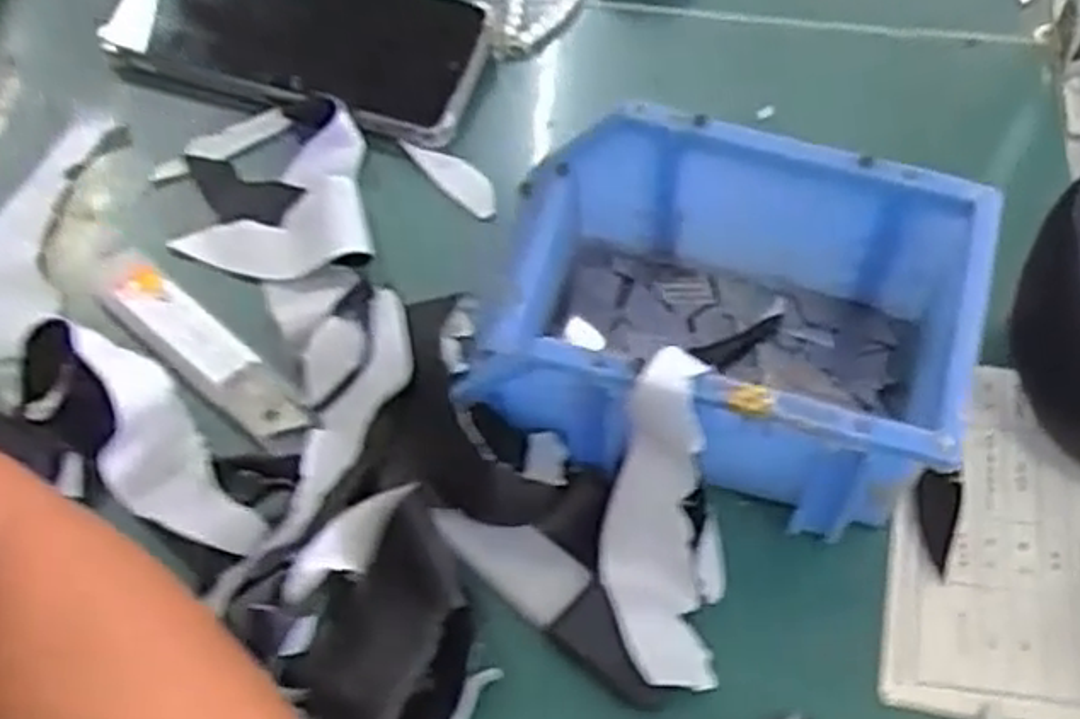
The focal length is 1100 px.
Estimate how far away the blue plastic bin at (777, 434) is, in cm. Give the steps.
Endpoints: (508, 266), (972, 377)
Actual size ≈ 17.7 cm
Size in pixels = sqrt((972 - 508)^2 + (377 - 266)^2) = 477 px
Distance = focal length * actual size / size in pixels = 1100 * 17.7 / 477 = 40.8 cm
